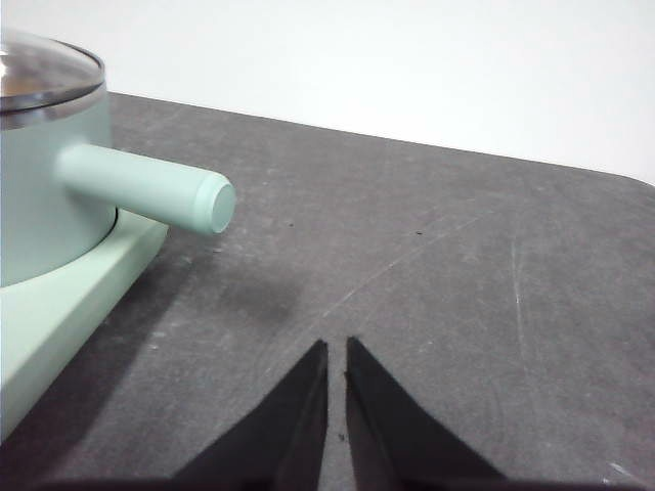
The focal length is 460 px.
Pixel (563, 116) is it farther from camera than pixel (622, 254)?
yes
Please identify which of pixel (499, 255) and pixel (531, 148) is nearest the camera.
pixel (499, 255)
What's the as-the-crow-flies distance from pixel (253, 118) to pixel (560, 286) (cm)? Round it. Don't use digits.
forty-nine centimetres
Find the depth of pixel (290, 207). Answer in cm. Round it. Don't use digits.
forty-seven centimetres
